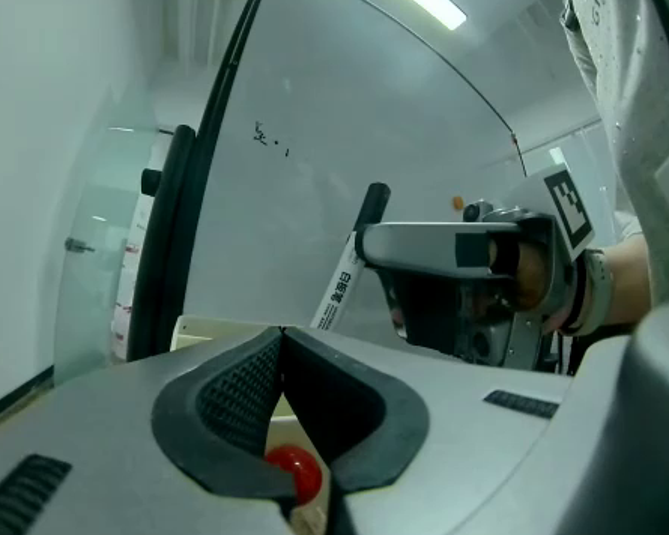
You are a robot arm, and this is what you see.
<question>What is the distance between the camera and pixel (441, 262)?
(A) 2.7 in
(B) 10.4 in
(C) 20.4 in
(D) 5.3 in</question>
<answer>(D) 5.3 in</answer>
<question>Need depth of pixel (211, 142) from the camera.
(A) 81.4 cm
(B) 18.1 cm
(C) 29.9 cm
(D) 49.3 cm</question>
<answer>(B) 18.1 cm</answer>
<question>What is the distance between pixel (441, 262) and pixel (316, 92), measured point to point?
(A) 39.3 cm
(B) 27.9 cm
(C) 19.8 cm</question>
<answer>(B) 27.9 cm</answer>
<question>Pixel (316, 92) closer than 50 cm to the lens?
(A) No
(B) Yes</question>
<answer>(B) Yes</answer>
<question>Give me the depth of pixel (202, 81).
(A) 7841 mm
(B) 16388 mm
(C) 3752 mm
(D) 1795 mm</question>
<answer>(D) 1795 mm</answer>
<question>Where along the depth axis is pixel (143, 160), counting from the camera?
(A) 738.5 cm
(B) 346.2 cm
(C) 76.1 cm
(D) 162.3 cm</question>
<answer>(D) 162.3 cm</answer>
